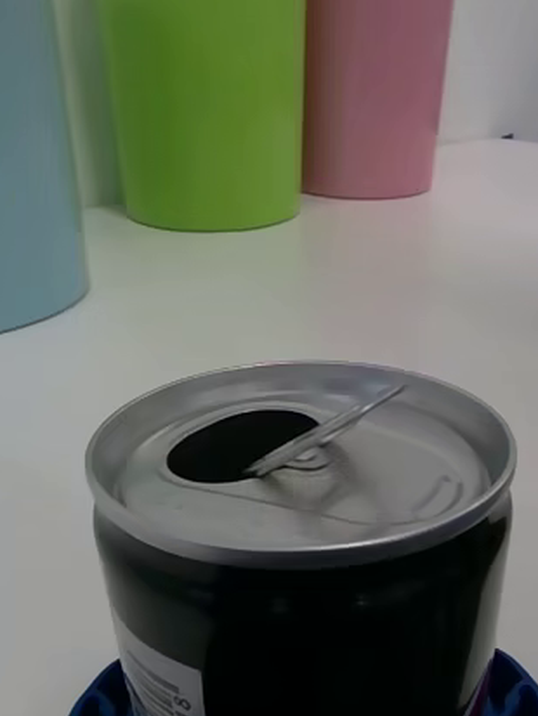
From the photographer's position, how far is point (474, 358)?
0.34 m

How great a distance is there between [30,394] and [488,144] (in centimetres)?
80.8

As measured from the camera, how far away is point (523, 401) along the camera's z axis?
0.996 ft

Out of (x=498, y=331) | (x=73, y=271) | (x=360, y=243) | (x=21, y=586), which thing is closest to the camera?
(x=21, y=586)

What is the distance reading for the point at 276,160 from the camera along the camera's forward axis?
0.55 m

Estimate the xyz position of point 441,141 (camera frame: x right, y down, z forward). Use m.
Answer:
(0.228, -0.284, 0.916)

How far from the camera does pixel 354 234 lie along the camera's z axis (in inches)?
21.68

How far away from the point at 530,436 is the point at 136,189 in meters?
0.40

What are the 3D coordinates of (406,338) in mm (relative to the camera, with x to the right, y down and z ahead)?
(75, -10, 368)

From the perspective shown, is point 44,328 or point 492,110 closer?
point 44,328

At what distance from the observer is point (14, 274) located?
1.225 ft

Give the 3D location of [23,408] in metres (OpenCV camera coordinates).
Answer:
(-0.107, 0.023, 0.305)

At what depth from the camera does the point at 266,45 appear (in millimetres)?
513

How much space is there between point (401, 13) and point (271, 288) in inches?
11.78

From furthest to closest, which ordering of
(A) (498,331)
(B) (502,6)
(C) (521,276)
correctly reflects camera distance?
1. (B) (502,6)
2. (C) (521,276)
3. (A) (498,331)

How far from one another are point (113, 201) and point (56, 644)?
505 mm

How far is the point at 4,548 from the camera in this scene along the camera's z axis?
221 mm

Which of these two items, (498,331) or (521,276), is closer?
(498,331)

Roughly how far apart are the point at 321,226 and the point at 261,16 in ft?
0.51

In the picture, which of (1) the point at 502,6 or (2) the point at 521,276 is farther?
(1) the point at 502,6

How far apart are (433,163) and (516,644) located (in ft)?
1.88

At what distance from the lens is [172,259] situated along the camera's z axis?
1.630 ft

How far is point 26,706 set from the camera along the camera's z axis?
16.7 cm
